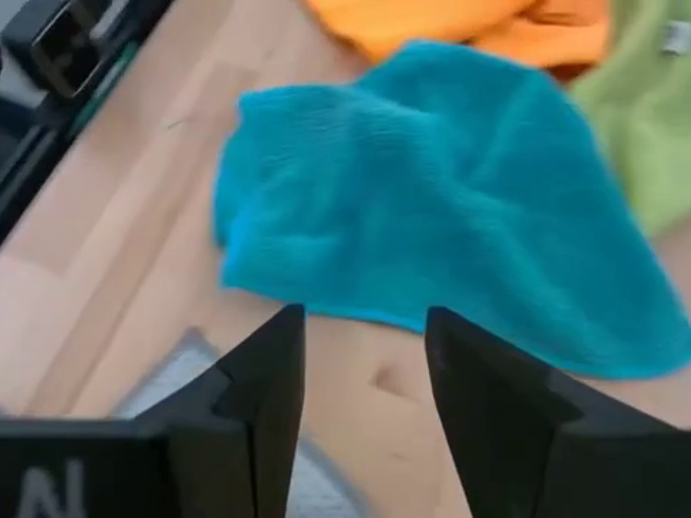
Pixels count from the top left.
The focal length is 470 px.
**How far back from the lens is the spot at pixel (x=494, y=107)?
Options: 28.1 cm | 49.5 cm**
28.1 cm

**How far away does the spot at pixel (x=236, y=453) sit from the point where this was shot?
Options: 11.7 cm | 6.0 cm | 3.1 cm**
6.0 cm

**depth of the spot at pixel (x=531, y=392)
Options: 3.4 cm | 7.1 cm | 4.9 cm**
7.1 cm

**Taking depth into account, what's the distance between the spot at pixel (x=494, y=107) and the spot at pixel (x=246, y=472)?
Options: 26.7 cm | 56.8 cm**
26.7 cm

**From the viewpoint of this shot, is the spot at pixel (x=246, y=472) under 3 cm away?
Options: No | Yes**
No

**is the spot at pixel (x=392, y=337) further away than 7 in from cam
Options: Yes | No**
Yes

